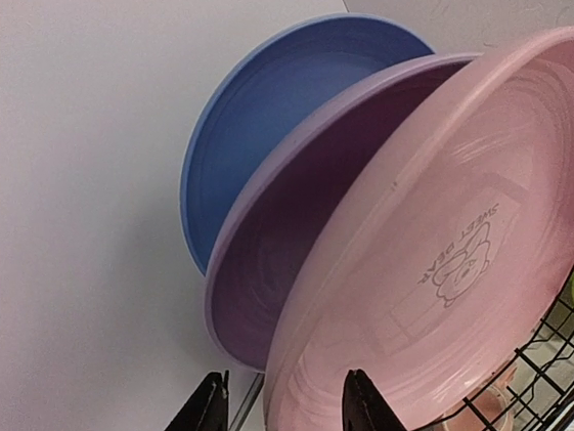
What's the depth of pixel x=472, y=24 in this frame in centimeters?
58.1 centimetres.
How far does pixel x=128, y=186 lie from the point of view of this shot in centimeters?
33.4 centimetres.
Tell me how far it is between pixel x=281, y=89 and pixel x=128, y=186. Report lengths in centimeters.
23.2 centimetres.
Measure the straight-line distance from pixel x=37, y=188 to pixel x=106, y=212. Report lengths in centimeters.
7.7 centimetres.
